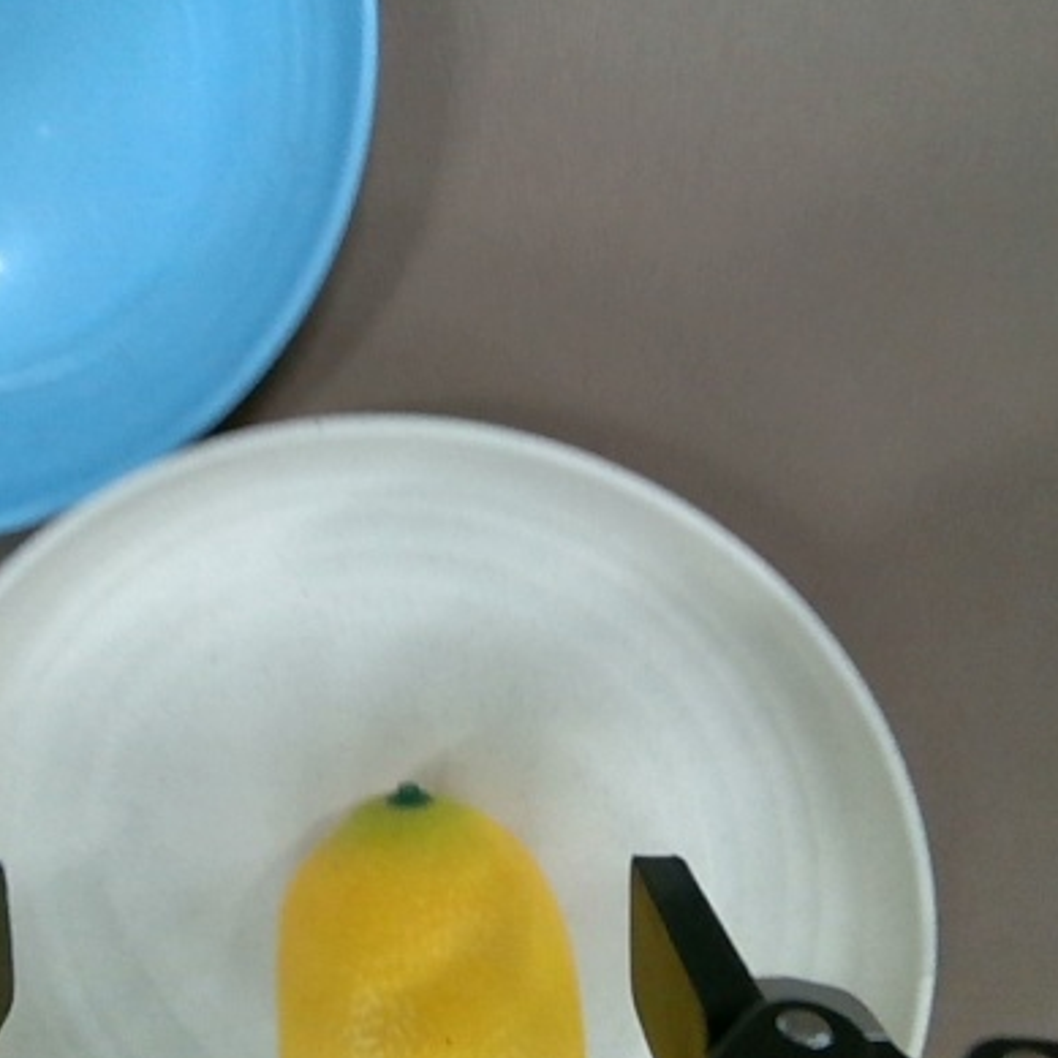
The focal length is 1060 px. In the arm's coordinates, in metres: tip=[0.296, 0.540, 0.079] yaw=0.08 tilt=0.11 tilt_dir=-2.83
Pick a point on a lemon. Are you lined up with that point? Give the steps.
Lemon: pixel (428, 969)
Going straight down, the gripper lands at: (371, 720)
Error right in the picture ≈ 0.017 m
Error up in the picture ≈ -0.019 m
Picture right, in the arm's axes = (cos(yaw), sin(yaw)) = (cos(0.08), sin(0.08)) = (0.997, 0.080)
Picture up, in the arm's axes = (-sin(yaw), cos(yaw)) = (-0.080, 0.997)
Move = error right × picture right + error up × picture up = 0.017 × (0.997, 0.080) + (-0.019) × (-0.080, 0.997) = (0.018, -0.018) m
Goal = tip + move = (0.296, 0.540) + (0.018, -0.018) = (0.314, 0.522) m
Length of the move = √(0.018² + (-0.018)²) = 0.025 m
Lined up (within 0.02 m)? 0.025 ≥ 0.02, so no
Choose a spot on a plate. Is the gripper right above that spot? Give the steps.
Plate: pixel (191, 654)
Going straight down, the gripper lands at: (371, 720)
Error right in the picture ≈ -0.039 m
Error up in the picture ≈ 0.016 m
Picture right, in the arm's axes = (cos(yaw), sin(yaw)) = (cos(0.08), sin(0.08)) = (0.997, 0.080)
Picture up, in the arm's axes = (-sin(yaw), cos(yaw)) = (-0.080, 0.997)
Move = error right × picture right + error up × picture up = -0.039 × (0.997, 0.080) + 0.016 × (-0.080, 0.997) = (-0.040, 0.013) m
Goal = tip + move = (0.296, 0.540) + (-0.040, 0.013) = (0.256, 0.553) m
Length of the move = √((-0.040)² + 0.013²) = 0.042 m
Lined up (within 0.02 m)? 0.042 ≥ 0.02, so no
